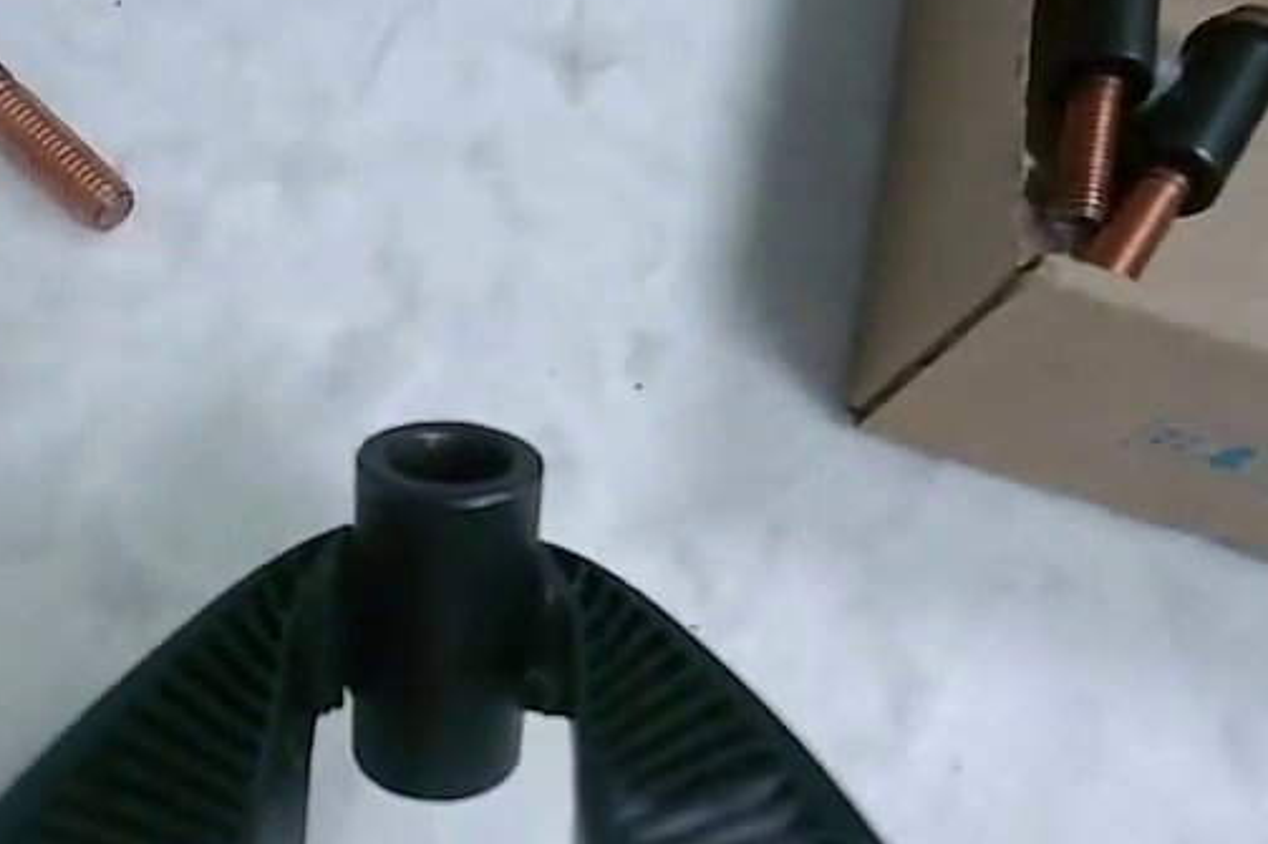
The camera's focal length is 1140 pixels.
Q: How wide is the black sleeve near (447,615), for grasping purposes? (in centimeters)
A: 2.3 centimeters
Q: Along the viewing direction, how far away is the black sleeve near (447,615)? (in centimeters)
A: 11.4 centimeters
Q: how long the black sleeve near (447,615) is? (in centimeters)
A: 4.0 centimeters
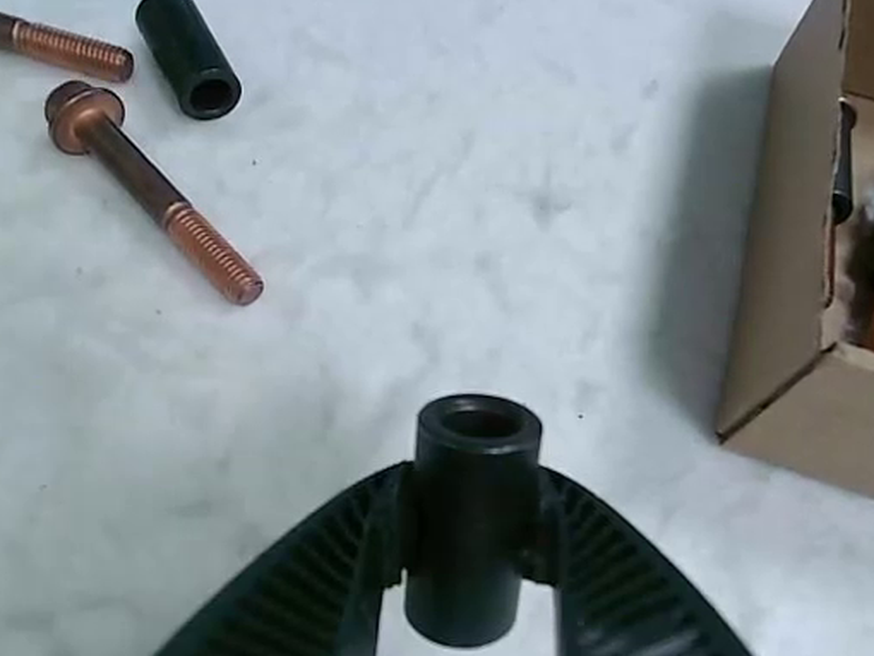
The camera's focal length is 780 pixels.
Q: How wide is the sleeve near (477,547), for grasping purposes? (in centimeters)
A: 2.4 centimeters
Q: Along the viewing direction, how far away is the sleeve near (477,547)? (in centimeters)
A: 12.2 centimeters
Q: how long the sleeve near (477,547) is? (in centimeters)
A: 4.1 centimeters
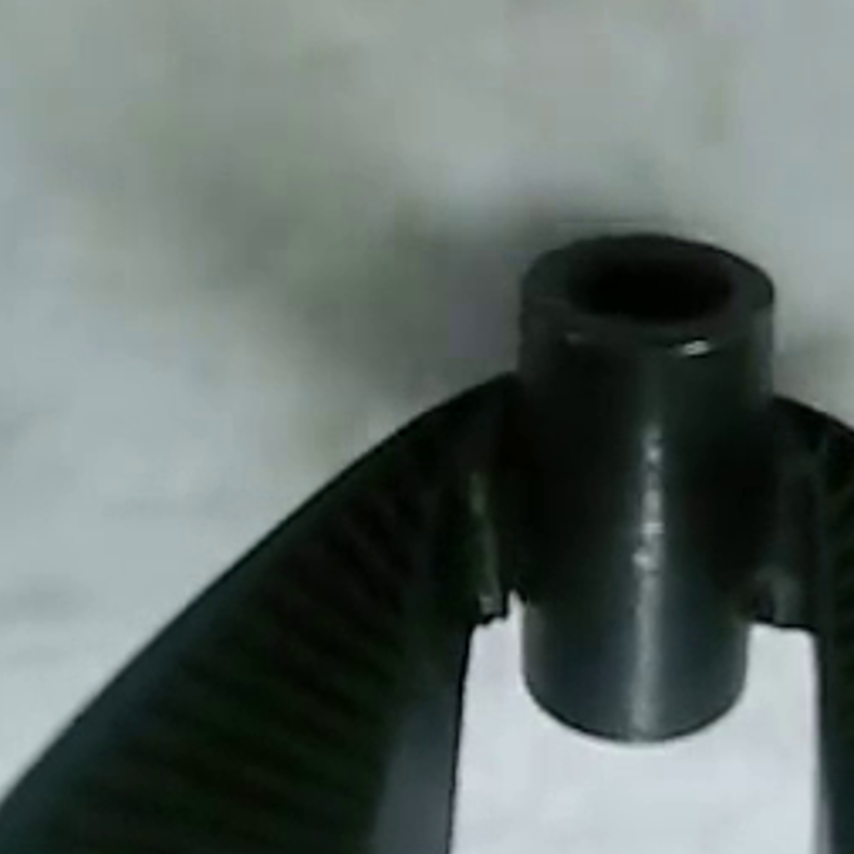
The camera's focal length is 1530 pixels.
Q: How wide is the held sleeve near (649,605), for grasping purposes? (in centimeters)
A: 2.3 centimeters
Q: Along the viewing direction, how far away is the held sleeve near (649,605)? (in centimeters)
A: 11.3 centimeters
Q: how long the held sleeve near (649,605) is? (in centimeters)
A: 3.9 centimeters
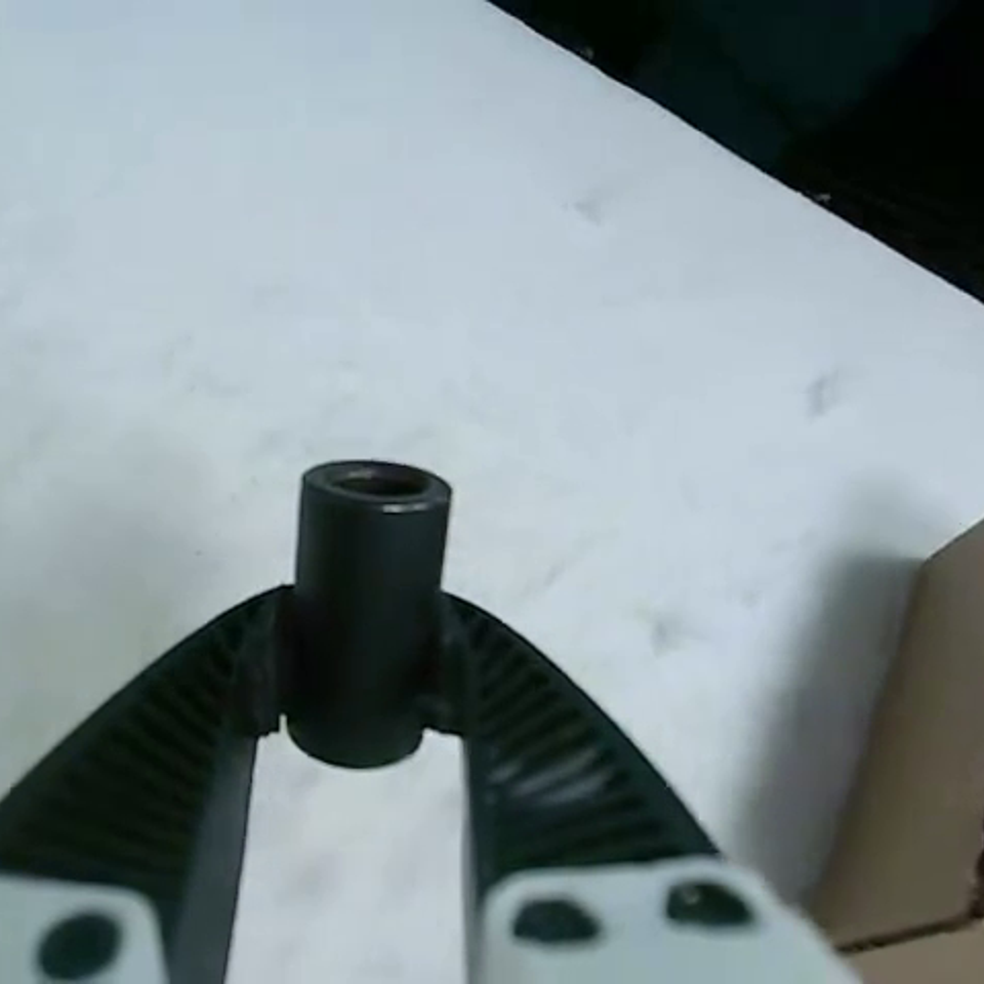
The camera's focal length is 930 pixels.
Q: Along the viewing direction, how far away is the black sleeve near (367,605)? (in centimeters)
A: 11.9 centimeters
